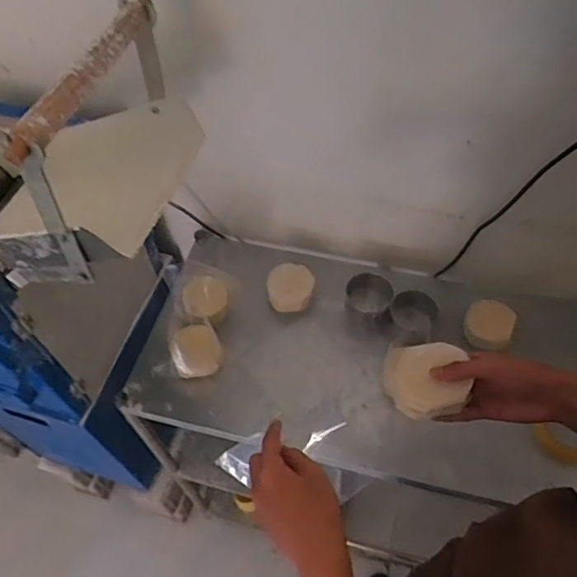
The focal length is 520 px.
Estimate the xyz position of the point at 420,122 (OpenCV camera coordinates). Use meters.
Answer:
(0.177, -0.223, 0.699)

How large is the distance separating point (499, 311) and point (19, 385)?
0.785m

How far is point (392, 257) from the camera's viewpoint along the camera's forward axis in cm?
101.1

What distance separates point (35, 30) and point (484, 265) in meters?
0.824

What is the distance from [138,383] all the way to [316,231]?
0.421 m

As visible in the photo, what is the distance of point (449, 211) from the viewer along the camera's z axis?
88.6cm

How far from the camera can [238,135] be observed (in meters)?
0.863

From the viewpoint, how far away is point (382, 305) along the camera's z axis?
0.945m

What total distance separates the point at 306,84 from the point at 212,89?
0.196 meters

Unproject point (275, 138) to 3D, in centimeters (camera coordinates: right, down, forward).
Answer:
(-2.0, -23.1, 80.5)

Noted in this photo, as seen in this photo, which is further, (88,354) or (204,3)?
(88,354)

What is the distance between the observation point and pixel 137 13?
0.553 m

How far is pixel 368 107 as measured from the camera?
0.685 meters

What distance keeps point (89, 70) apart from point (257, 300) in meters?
0.551

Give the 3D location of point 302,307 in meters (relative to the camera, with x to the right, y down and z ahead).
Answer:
(0.025, 0.035, 0.949)

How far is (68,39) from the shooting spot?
2.600ft

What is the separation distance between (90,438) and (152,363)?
231mm

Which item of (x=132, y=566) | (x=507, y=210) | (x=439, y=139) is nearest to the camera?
(x=439, y=139)

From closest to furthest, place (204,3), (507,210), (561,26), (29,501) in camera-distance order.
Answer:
(561,26) < (204,3) < (507,210) < (29,501)

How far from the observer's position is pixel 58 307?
94.4 centimetres

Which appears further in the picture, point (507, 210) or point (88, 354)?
point (88, 354)

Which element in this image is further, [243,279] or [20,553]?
[20,553]

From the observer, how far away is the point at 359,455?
2.597ft
